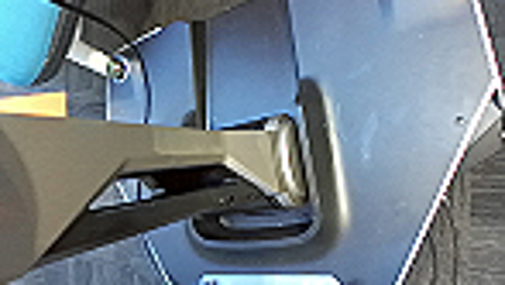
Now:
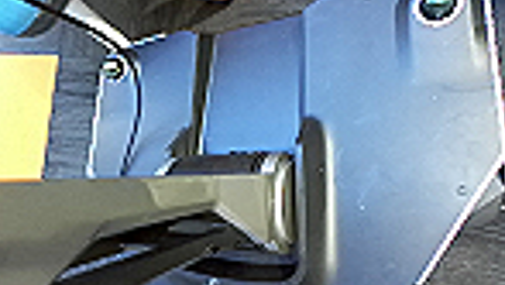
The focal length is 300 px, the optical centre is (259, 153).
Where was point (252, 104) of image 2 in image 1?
[250, 79]
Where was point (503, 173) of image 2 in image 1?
[497, 98]
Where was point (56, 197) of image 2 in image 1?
[84, 136]
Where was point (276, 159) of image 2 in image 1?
[277, 121]
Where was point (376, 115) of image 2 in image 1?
[367, 65]
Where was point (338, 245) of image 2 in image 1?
[348, 193]
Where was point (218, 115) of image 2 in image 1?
[220, 94]
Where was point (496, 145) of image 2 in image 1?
[486, 71]
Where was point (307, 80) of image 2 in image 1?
[298, 45]
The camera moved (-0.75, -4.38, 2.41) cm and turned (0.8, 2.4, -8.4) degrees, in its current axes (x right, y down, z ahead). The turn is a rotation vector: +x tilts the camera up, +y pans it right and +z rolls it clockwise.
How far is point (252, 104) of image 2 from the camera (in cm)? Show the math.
In image 1: (250, 79)
Lens distortion: small
Without the rotation = (250, 79) rotated by (-0.8, -2.4, 8.4) degrees = (248, 82)
Parallax in y = 82 - 104 = -22 px
Pixels from centre = 82 - 153 = -71 px
Depth = (focal length * move down - pixels from centre * move ahead) / parallax = (300 * (-4.38) - (-71) * 2.41) / (-22) = (-1314 - (-171.11)) / (-22) = -1142.89 / (-22) = 51.9 cm
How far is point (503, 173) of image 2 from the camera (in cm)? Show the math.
In image 1: (497, 98)
Lens distortion: small
Without the rotation = (497, 98) rotated by (-0.8, -2.4, 8.4) degrees = (482, 137)
Parallax in y = 137 - 173 = -36 px
Pixels from centre = 137 - 153 = -16 px
Depth = (focal length * move down - pixels from centre * move ahead) / parallax = (300 * (-4.38) - (-16) * 2.41) / (-36) = (-1314 - (-38.56)) / (-36) = -1275.44 / (-36) = 35.4 cm
